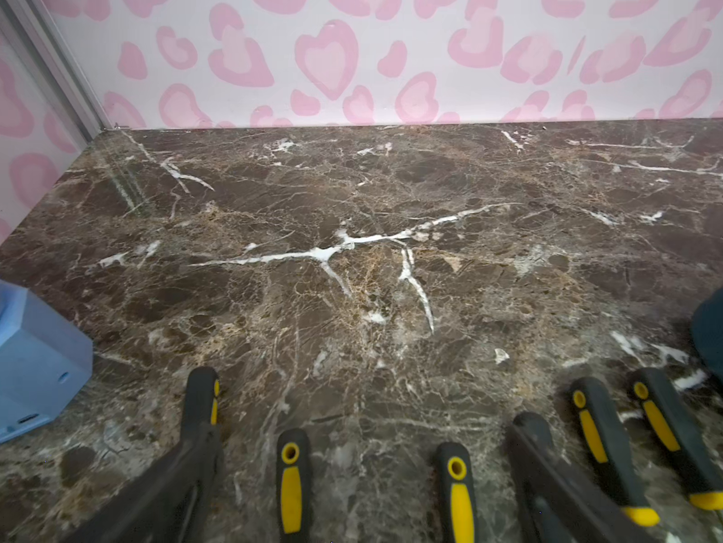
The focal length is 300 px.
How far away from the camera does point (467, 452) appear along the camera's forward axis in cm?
14.7

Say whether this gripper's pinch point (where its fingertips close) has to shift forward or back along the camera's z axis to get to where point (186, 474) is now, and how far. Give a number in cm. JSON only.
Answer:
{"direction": "back", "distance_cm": 1.9}

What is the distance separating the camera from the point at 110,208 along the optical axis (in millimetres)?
270

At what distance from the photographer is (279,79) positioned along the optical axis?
1.195 feet

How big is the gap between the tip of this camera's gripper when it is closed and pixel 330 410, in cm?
8.0

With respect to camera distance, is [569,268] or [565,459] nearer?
[565,459]

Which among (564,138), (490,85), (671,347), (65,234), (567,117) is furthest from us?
(567,117)

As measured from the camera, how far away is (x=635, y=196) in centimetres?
29.8

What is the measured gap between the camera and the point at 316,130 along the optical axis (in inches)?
14.25

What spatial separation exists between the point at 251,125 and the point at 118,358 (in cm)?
31.3

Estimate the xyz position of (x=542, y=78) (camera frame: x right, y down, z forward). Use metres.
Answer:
(0.233, -0.233, 0.391)

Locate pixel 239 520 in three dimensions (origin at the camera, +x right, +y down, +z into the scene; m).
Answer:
(-0.056, 0.108, 0.140)

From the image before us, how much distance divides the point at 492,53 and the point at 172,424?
0.462 m

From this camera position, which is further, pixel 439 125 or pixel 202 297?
pixel 439 125

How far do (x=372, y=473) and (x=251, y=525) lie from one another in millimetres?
59

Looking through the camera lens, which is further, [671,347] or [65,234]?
[65,234]

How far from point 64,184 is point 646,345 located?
19.58 inches

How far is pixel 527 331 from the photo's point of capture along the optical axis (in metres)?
0.204

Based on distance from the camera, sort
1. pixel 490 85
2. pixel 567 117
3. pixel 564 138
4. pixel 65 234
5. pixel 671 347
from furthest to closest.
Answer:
pixel 567 117, pixel 490 85, pixel 564 138, pixel 65 234, pixel 671 347

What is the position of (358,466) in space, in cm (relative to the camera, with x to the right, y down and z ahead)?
(-0.2, 9.3, 15.5)

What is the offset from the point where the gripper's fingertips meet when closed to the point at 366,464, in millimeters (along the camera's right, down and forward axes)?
(3, 42, 60)

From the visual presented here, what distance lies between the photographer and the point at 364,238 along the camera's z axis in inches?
9.99

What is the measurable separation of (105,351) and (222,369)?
7.6 cm

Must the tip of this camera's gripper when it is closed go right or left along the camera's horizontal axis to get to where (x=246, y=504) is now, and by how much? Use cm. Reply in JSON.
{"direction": "left", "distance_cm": 5.4}

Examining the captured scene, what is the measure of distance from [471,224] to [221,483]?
0.245 m

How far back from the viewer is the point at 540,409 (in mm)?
173

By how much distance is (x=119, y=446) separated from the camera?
0.157m
